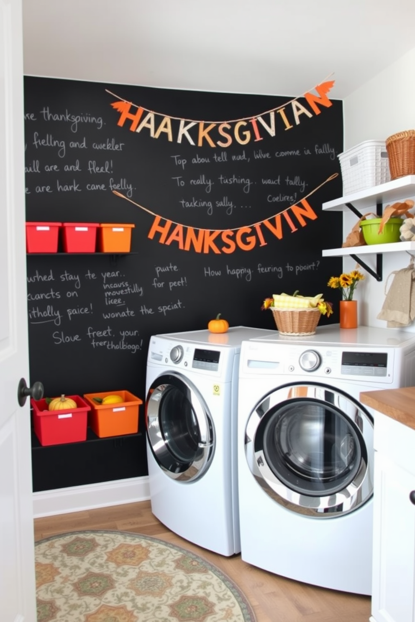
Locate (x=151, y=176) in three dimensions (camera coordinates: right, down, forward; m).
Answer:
(-0.32, -0.76, 3.13)

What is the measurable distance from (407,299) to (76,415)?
172 centimetres

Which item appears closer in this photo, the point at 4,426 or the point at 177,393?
the point at 4,426

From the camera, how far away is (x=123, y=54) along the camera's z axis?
2666 millimetres

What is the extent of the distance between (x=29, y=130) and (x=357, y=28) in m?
1.70

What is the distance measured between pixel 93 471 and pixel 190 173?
180cm

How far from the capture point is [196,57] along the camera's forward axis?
2.71 meters

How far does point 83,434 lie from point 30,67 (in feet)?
6.21

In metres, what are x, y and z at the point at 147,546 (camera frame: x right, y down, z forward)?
(-0.29, 1.14, 2.67)

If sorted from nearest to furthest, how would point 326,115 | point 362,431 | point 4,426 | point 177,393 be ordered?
point 4,426
point 362,431
point 177,393
point 326,115

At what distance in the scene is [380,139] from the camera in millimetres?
2879

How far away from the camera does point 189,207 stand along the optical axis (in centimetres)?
320

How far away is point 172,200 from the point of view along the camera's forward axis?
3178mm

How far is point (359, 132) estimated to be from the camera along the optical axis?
3.21 m

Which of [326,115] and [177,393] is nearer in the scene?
[177,393]

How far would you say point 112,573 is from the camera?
2.44 meters

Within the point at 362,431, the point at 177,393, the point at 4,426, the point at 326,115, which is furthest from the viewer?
the point at 326,115

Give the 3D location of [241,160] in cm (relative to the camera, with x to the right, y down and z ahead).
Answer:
(20, -89, 326)

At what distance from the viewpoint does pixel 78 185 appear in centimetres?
302

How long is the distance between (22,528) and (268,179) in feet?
7.97

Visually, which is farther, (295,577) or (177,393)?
(177,393)

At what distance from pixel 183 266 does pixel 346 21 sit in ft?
4.91

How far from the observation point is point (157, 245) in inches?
125
